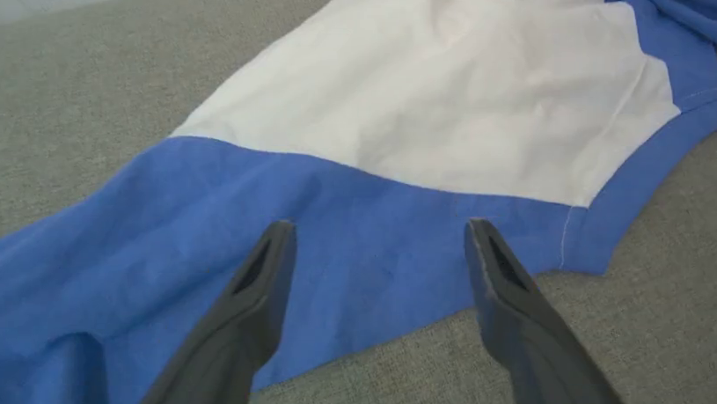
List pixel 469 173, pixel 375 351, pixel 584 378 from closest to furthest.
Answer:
pixel 584 378
pixel 375 351
pixel 469 173

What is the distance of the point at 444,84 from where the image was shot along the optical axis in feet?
0.68

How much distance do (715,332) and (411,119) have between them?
0.17 metres

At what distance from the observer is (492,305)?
0.08 m

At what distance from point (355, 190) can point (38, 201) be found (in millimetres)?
158

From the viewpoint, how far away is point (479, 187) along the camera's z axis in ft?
0.68

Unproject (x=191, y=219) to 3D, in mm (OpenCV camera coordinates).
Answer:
(-70, 8, 188)

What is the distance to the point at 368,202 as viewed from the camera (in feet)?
0.66

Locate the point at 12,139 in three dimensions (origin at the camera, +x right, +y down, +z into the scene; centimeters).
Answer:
(-19.2, -3.5, 25.1)

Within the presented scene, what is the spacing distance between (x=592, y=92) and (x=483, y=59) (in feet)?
0.23

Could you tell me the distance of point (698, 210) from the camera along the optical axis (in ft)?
0.68

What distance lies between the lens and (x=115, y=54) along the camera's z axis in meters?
0.30

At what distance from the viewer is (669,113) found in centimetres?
23.0

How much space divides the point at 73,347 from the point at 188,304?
0.136 ft

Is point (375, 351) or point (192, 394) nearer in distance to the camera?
point (192, 394)

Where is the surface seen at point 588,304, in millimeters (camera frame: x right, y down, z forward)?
(104, 46, 185)

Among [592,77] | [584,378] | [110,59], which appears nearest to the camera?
[584,378]

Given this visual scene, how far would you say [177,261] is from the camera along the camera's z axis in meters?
0.18

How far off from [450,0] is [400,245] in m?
0.14

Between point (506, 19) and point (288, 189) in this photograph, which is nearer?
point (288, 189)

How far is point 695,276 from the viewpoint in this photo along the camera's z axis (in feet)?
0.62

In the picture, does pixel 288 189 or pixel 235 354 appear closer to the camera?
pixel 235 354

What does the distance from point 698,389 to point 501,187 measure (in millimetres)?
123
